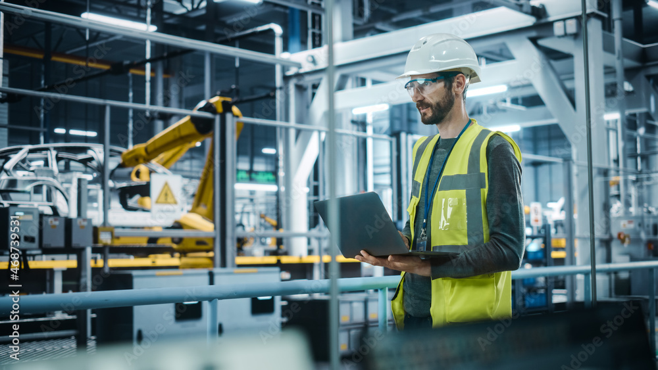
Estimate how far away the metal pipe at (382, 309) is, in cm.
292.8
